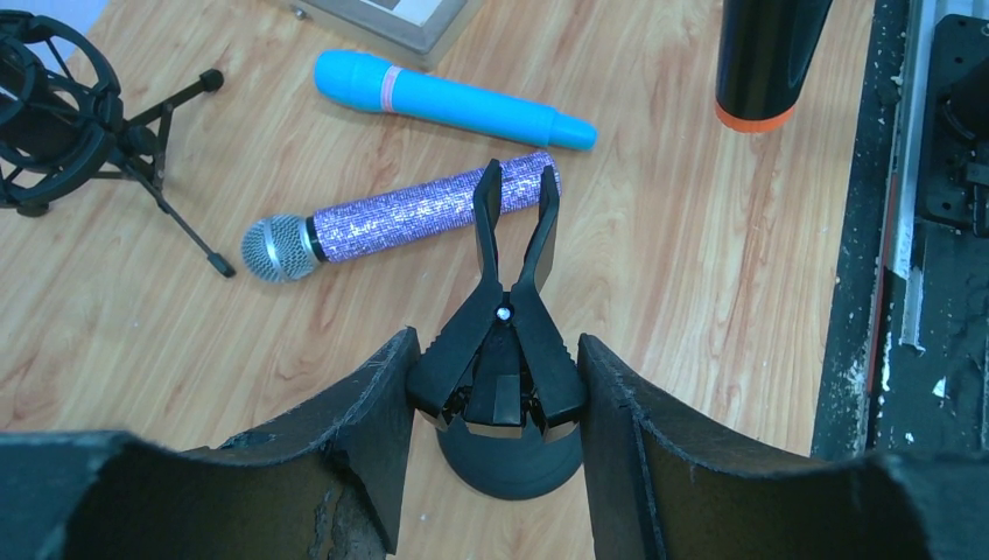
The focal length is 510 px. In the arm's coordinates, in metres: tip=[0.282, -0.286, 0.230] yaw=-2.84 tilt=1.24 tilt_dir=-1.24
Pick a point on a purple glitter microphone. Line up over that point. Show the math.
Purple glitter microphone: at (365, 226)
Going straight down, the gripper lands at: (498, 343)
Gap right in the picture ≈ -0.116 m
Gap up in the picture ≈ 0.129 m
Picture right, in the arm's axes = (cos(yaw), sin(yaw)) = (cos(-2.84), sin(-2.84)) = (-0.955, -0.297)
Picture up, in the arm's axes = (-sin(yaw), cos(yaw)) = (0.297, -0.955)
Move = gap right * picture right + gap up * picture up = -0.116 * (-0.955, -0.297) + 0.129 * (0.297, -0.955) = (0.149, -0.089) m
New position = tip + move = (0.282, -0.286) + (0.149, -0.089) = (0.431, -0.375) m
Distance to move = sqrt(0.149^2 + (-0.089)^2) = 0.174 m
Lined up before the move (within 0.02 m)? 0.174 >= 0.02, so no
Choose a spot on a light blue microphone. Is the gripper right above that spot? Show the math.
Light blue microphone: at (376, 86)
Going straight down, the gripper lands at: (498, 343)
Gap right in the picture ≈ -0.118 m
Gap up in the picture ≈ 0.253 m
Picture right, in the arm's axes = (cos(yaw), sin(yaw)) = (cos(-2.84), sin(-2.84)) = (-0.955, -0.297)
Picture up, in the arm's axes = (-sin(yaw), cos(yaw)) = (0.297, -0.955)
Move = gap right * picture right + gap up * picture up = -0.118 * (-0.955, -0.297) + 0.253 * (0.297, -0.955) = (0.188, -0.207) m
New position = tip + move = (0.282, -0.286) + (0.188, -0.207) = (0.470, -0.493) m
Distance to move = sqrt(0.188^2 + (-0.207)^2) = 0.280 m
Lined up (within 0.02 m)? 0.280 >= 0.02, so no
